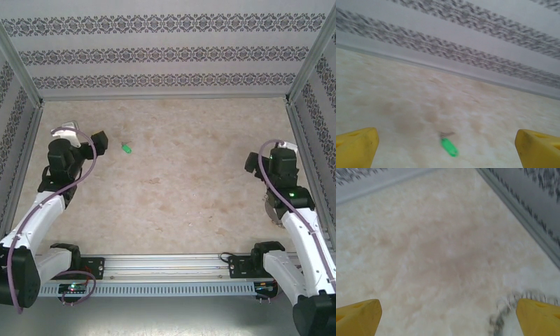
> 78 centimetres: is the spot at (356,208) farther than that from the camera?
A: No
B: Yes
A: No
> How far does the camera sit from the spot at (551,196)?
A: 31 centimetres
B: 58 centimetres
A: 31 centimetres
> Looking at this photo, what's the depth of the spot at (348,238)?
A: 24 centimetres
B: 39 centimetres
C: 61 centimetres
B: 39 centimetres
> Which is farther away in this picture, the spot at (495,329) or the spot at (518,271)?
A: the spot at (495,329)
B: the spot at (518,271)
B: the spot at (518,271)
